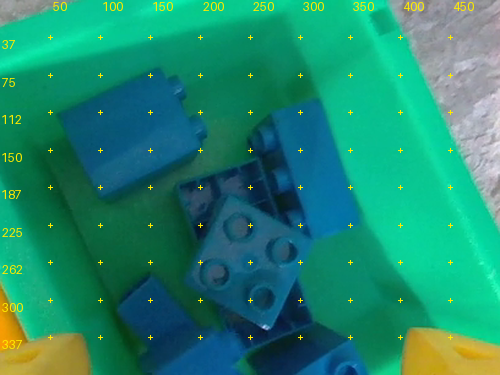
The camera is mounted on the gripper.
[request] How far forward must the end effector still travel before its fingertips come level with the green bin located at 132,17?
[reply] about 5.6 centimeters
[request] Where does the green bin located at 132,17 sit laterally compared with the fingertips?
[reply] left by 2.8 centimeters
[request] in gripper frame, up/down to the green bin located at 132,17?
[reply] up by 5.6 centimeters
